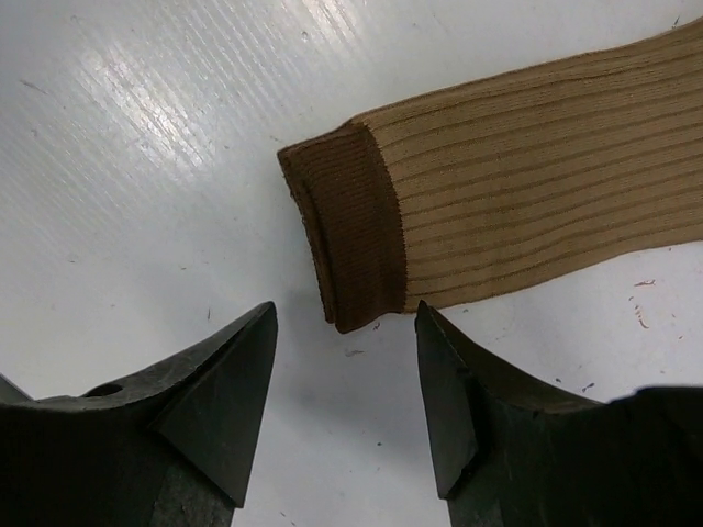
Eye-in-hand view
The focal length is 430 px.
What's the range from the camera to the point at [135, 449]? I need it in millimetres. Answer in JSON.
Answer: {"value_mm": 59}
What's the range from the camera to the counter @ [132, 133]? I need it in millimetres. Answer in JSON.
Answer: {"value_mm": 142}
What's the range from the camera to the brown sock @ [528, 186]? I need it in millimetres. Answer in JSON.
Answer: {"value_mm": 158}
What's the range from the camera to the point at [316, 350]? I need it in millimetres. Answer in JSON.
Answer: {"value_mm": 173}
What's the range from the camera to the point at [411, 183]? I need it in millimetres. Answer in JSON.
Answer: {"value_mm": 152}
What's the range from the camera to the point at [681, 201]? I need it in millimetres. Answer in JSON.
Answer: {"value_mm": 167}
